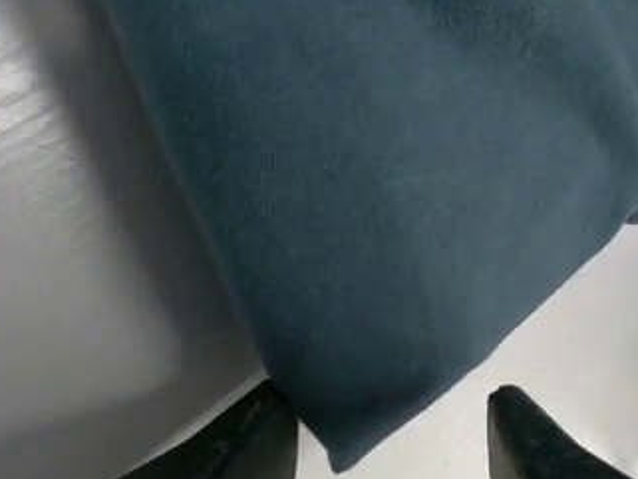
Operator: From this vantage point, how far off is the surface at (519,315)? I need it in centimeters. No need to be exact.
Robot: 17 centimetres
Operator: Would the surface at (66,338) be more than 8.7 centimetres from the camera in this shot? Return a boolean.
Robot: true
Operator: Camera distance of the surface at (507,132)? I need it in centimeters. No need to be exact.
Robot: 13 centimetres
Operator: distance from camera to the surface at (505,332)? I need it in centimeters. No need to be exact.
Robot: 16 centimetres
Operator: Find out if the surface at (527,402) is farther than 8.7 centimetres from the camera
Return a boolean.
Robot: true
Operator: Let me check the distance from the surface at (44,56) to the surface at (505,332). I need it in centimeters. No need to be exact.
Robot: 10 centimetres
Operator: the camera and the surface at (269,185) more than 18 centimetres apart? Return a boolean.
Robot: false
